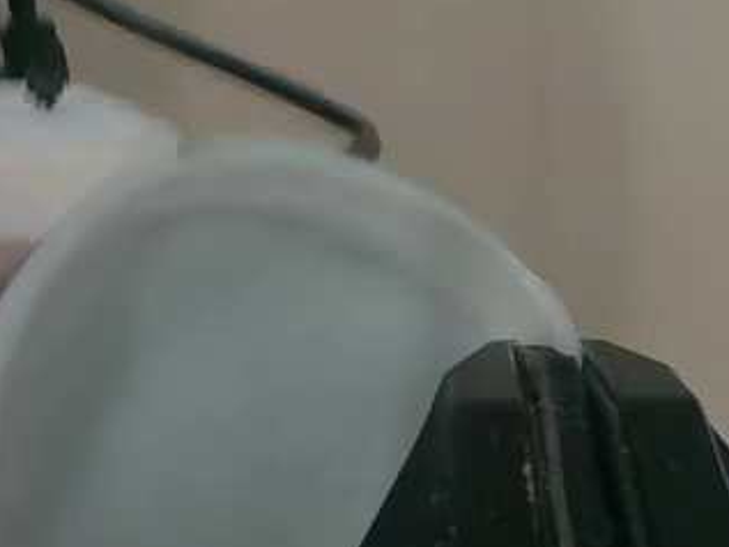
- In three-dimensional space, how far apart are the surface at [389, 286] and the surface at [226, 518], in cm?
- About 3.1 cm.
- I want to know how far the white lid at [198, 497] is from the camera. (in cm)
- About 9.6 cm.
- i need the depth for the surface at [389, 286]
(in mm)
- About 107 mm.
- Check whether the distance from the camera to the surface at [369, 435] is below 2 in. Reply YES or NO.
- NO.
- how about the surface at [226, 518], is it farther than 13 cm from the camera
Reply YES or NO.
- NO.
